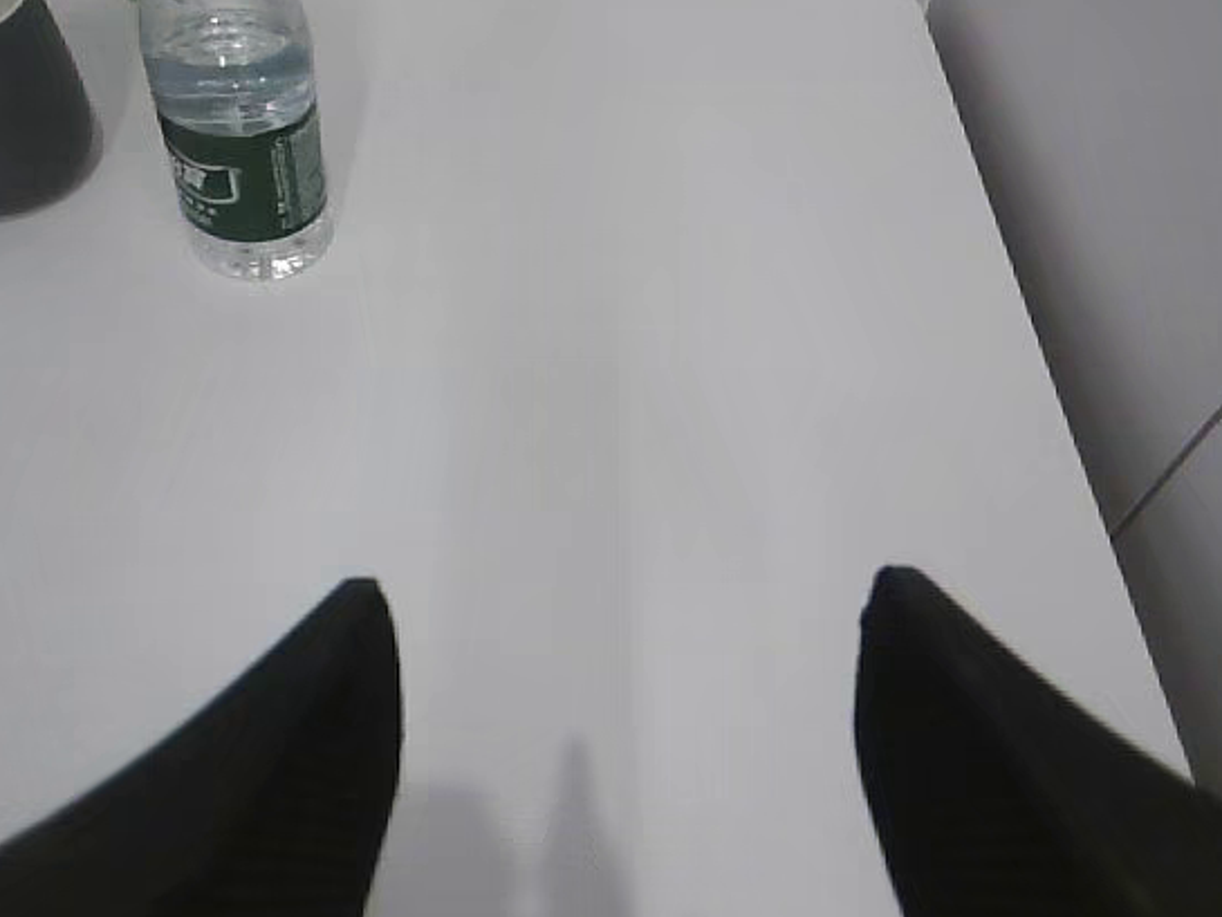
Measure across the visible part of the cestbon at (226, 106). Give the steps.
True size ≈ 5.4 cm
Edge pixels: (157, 118), (316, 91)
Size in the image = √((316 - 157)² + (118 - 91)²) = 161 px
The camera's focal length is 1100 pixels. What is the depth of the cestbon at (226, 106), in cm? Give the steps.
Distance = focal length · true size / size in the image = 1100 · 5.4 / 161 = 36.9 cm
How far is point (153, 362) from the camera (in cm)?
41.9
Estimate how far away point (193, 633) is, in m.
0.36
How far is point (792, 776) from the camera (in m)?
0.35
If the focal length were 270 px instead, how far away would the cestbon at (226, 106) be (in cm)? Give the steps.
Distance = focal length · true size / size in the image = 270 · 5.4 / 161 = 9.1 cm
